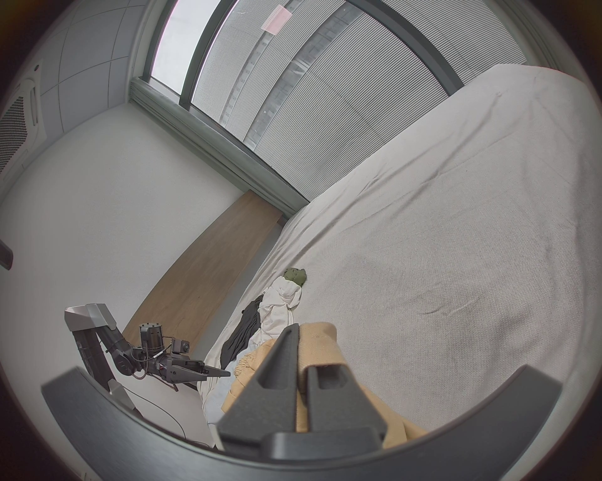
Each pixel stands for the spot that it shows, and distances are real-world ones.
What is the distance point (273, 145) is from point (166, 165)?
0.96m

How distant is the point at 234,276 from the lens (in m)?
1.03

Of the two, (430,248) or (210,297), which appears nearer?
(430,248)

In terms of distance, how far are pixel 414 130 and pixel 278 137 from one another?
0.99m

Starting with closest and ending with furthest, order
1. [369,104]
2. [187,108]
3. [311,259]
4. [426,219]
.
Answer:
[426,219] → [311,259] → [369,104] → [187,108]

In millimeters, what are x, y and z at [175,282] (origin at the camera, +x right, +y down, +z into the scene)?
(-750, 252, 809)

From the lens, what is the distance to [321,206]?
94.6 centimetres

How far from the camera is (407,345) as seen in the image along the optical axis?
0.17m

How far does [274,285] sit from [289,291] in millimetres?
125

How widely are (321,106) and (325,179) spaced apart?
0.56 metres

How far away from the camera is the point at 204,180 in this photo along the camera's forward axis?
1264mm

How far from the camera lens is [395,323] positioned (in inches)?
7.91

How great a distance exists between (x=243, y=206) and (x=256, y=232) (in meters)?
0.26

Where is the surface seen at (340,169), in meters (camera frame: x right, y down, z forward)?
(0.315, -0.555, 1.188)

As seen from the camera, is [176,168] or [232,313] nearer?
[232,313]

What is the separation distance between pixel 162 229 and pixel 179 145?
3.067 feet

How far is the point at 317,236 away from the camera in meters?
0.65

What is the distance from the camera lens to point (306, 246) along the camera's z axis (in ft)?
2.20

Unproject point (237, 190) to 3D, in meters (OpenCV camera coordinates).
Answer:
(-0.599, -0.479, 1.452)

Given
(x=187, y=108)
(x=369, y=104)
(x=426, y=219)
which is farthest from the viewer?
(x=187, y=108)

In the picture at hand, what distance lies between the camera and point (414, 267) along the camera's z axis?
234mm

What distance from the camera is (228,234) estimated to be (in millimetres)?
1139

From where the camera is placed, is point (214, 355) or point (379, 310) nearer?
point (379, 310)
